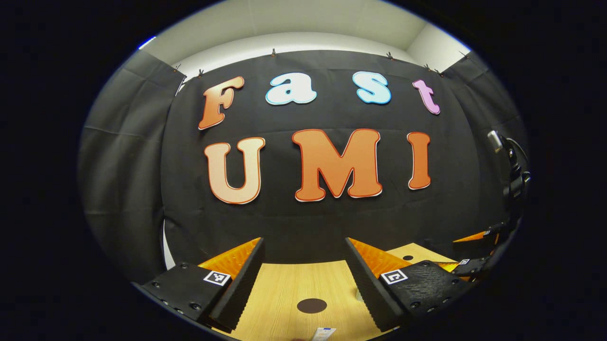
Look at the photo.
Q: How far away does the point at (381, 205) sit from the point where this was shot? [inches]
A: roughly 22in
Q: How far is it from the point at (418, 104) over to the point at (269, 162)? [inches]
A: roughly 34in
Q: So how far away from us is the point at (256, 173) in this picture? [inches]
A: roughly 23in
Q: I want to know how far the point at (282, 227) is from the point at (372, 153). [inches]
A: roughly 20in
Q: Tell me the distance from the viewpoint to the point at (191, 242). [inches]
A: roughly 23in
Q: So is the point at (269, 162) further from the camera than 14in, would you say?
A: yes
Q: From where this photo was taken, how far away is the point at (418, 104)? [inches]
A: roughly 23in
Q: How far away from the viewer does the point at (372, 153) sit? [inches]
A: roughly 22in
